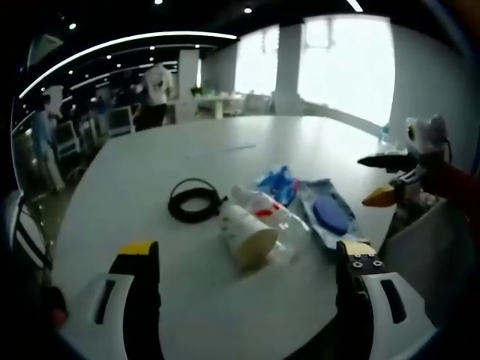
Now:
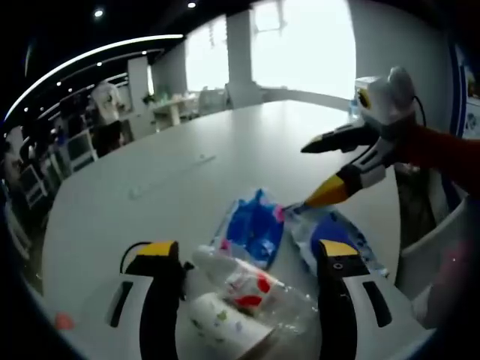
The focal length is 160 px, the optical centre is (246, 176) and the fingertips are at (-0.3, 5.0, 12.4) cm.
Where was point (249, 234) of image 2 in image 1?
[272, 190]
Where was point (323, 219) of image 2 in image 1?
[326, 195]
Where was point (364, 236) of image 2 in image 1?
[354, 215]
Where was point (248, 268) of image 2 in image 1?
[268, 197]
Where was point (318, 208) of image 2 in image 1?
[324, 188]
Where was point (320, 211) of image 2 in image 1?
[325, 190]
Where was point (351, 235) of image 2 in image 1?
[345, 213]
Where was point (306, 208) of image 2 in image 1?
[315, 185]
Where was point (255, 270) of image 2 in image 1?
[272, 200]
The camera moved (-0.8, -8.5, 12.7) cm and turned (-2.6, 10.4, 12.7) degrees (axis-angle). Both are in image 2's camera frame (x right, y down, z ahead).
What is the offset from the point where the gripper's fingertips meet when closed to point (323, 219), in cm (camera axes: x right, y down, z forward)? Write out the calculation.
In image 1: (326, 195)
Lens distortion: too large to triangulate
Depth by eye ≈ 26.0 cm
Right of the camera ≈ 14.1 cm
Down from the camera ≈ 7.9 cm
Offset = (right, down, depth) - fingertips = (14.1, 7.9, 26.0) - (-0.3, 5.0, 12.4) = (14.4, 2.9, 13.6) cm
If I closed now, would that point be between the fingertips? no
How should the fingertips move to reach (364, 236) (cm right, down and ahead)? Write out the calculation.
In image 1: (354, 215)
Lens distortion: too large to triangulate
Depth by eye ≈ 21.9 cm
Right of the camera ≈ 21.7 cm
Down from the camera ≈ 11.1 cm
Offset = (right, down, depth) - fingertips = (21.7, 11.1, 21.9) - (-0.3, 5.0, 12.4) = (22.0, 6.1, 9.5) cm
If I closed now, would that point be between the fingertips? no
